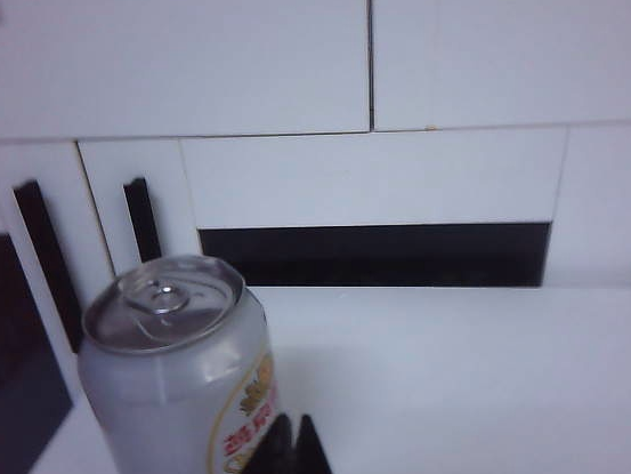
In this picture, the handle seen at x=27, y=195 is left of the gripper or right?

left

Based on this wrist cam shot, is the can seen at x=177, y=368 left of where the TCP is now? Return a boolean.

true

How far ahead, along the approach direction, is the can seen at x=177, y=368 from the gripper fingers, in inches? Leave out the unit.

1.8

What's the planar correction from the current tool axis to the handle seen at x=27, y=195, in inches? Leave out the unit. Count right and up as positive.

[-8.3, -3.5]

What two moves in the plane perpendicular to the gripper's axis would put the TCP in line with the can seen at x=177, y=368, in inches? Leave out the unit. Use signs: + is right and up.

[-1.6, -1.4]

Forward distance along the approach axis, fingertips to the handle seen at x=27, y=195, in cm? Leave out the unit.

25.0

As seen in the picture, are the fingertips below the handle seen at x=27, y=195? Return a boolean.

true

